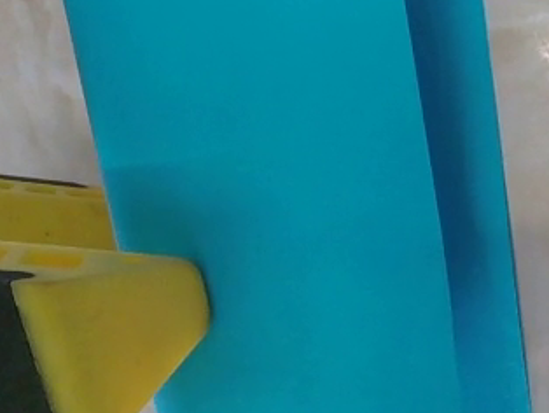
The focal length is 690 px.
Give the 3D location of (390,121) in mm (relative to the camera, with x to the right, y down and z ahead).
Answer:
(21, -15, 120)

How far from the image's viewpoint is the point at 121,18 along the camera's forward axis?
14.4 centimetres

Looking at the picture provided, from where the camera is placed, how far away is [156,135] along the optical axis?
0.15 meters

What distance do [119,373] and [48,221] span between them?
0.07 metres

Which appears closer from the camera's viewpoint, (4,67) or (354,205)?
(354,205)

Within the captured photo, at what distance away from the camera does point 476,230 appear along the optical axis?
0.401 ft

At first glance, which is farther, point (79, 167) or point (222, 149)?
point (79, 167)

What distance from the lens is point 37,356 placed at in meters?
0.12

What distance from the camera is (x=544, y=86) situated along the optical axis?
10.8cm

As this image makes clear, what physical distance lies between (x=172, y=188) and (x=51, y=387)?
0.05 m

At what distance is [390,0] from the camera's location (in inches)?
4.56

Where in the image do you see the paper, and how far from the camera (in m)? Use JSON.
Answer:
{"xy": [291, 118], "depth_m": 0.129}

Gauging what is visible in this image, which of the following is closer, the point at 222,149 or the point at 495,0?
the point at 495,0

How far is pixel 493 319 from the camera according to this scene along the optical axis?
12.5 cm

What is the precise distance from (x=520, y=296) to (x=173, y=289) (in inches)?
2.59

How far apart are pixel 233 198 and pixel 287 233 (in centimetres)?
1.3

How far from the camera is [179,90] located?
14.0 centimetres

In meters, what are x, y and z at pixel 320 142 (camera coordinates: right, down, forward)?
(0.009, -0.012, 0.127)
